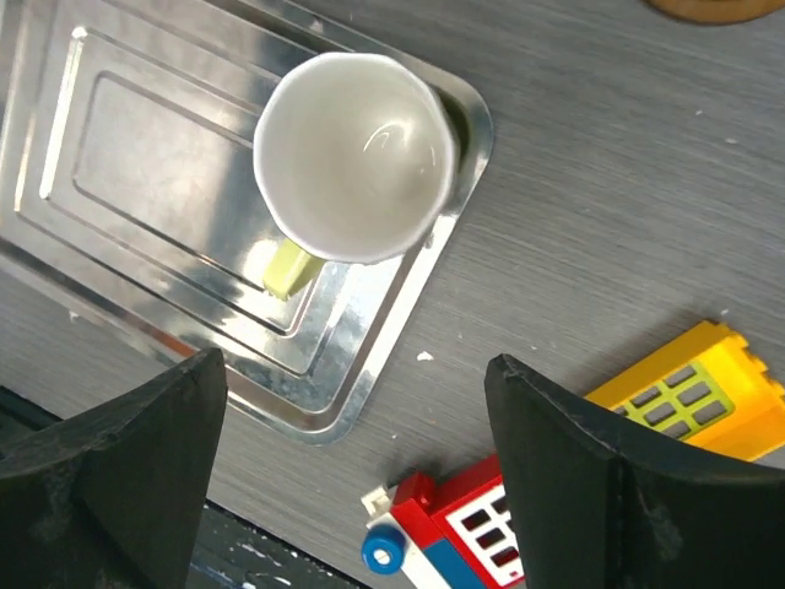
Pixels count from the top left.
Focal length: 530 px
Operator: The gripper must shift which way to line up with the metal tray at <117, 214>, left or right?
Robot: left
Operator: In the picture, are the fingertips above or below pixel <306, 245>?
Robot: below
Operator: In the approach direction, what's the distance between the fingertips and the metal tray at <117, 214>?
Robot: 21.1 cm
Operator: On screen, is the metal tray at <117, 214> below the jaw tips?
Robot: no
